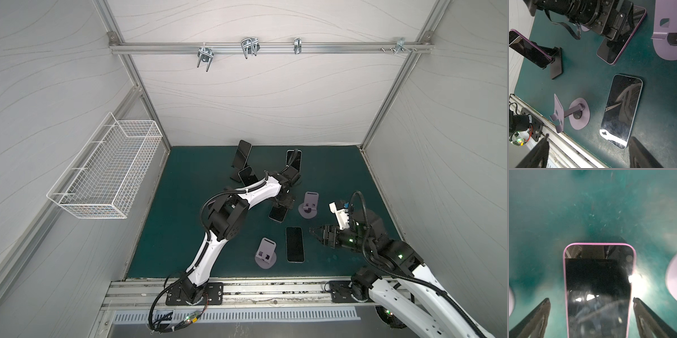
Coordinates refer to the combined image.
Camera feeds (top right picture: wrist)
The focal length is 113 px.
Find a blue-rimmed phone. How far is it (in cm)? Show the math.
Pixel: (622, 111)
Edges: (605, 107), (635, 114)
Size in the image = √((635 - 605)² + (114 - 107)²) = 31 px
Physical size ≈ 6.9 cm
Depth = focal length × physical size / size in the image = 113 × 6.9 / 31 = 25.2 cm
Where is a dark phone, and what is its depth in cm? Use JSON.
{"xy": [528, 52], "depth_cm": 38.3}
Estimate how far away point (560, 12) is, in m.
0.179
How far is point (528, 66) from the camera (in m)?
0.630
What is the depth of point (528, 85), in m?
0.584
